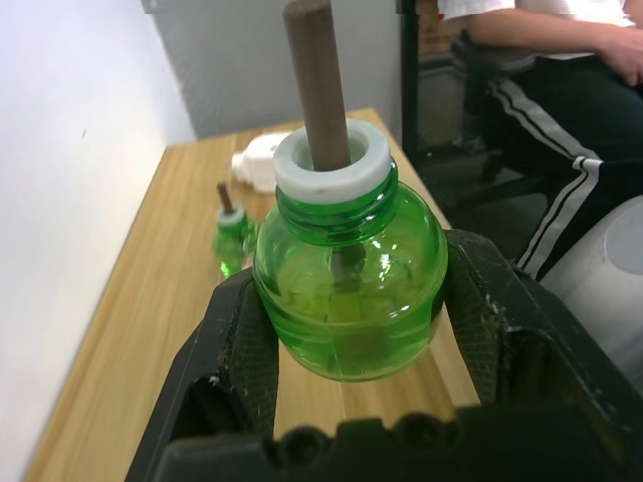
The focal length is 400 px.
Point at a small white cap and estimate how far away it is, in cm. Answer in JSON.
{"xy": [308, 186], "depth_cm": 6.8}
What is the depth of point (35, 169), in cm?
28.2
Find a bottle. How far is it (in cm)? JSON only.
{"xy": [349, 268], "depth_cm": 7.6}
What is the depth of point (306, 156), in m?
0.08
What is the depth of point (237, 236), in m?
0.29
